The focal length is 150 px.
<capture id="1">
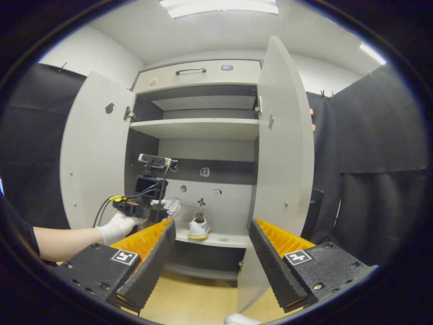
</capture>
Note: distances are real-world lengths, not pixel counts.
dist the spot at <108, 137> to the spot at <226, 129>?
411 mm
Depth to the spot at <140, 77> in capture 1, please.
459 mm
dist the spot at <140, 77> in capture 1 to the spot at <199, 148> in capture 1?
495 mm
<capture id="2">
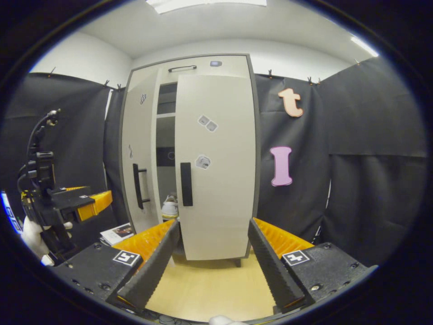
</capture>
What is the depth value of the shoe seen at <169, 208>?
531 mm
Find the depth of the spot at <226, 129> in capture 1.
505 mm
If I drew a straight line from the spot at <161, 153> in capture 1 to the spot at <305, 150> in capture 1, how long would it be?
723 mm
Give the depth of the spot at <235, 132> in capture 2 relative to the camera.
427 mm
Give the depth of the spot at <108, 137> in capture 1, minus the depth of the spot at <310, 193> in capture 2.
-606 mm
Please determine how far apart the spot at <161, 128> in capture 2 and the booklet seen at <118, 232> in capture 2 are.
783 mm
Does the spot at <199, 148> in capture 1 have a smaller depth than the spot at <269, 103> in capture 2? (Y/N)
Y
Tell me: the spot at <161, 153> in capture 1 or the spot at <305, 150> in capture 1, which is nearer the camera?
the spot at <305, 150> in capture 1
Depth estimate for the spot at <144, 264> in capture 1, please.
60 mm
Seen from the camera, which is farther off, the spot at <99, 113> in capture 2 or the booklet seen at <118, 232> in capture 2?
the spot at <99, 113> in capture 2
